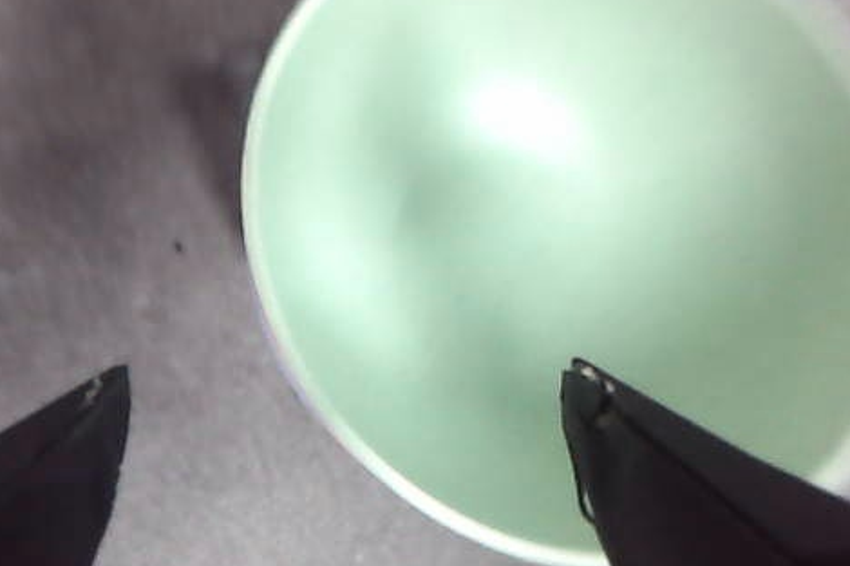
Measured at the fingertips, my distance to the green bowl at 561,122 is 16.6 cm.
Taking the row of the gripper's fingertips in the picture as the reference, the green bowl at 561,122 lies above it.
